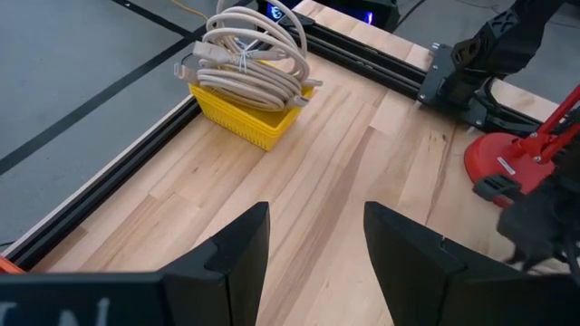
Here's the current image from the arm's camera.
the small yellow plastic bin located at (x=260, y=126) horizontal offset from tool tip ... Left: 5.5 cm.
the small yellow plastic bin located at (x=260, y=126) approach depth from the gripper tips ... 30.0 cm.
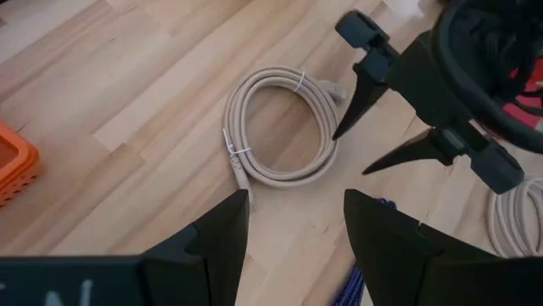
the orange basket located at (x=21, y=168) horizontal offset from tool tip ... Left: 16.6 cm.
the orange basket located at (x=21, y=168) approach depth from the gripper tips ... 5.7 cm.
